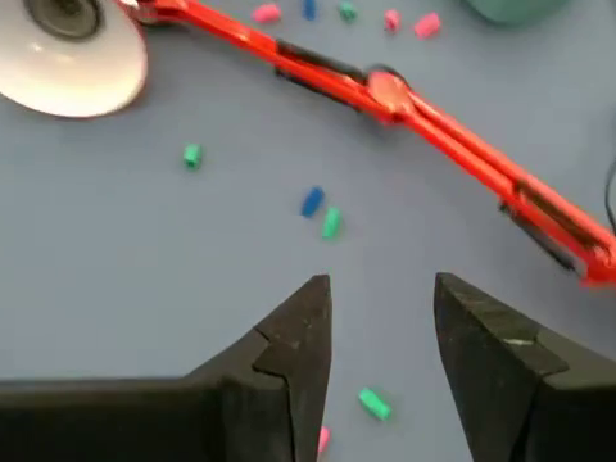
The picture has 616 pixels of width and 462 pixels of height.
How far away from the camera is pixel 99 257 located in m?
0.324

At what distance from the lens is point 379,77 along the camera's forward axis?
0.348 m

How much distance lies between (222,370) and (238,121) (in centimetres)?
33.0

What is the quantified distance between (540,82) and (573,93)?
0.033 meters

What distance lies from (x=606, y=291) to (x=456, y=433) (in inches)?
6.57

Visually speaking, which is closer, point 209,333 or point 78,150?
point 209,333

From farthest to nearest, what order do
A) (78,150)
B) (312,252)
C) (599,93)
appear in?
(599,93)
(78,150)
(312,252)

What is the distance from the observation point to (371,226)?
1.092ft

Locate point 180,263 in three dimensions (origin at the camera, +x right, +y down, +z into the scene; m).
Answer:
(-0.095, 0.024, 0.321)

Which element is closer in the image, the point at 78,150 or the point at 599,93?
the point at 78,150

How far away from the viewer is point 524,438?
6.0cm

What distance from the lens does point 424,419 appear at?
0.921 feet

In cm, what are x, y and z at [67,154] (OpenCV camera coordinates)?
(-19.6, -6.3, 35.6)

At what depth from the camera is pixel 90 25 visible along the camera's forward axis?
36.7cm

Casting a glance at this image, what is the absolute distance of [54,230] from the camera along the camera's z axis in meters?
0.332

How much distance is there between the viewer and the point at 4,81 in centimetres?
34.0

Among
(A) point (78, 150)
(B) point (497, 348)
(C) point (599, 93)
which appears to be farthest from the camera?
(C) point (599, 93)

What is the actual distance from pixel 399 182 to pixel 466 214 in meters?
0.062

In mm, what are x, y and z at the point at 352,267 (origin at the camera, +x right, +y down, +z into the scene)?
(35, 28, 320)

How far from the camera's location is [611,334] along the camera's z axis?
0.301 metres

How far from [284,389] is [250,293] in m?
0.256

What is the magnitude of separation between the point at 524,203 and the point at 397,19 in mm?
235

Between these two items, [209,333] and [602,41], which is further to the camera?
[602,41]
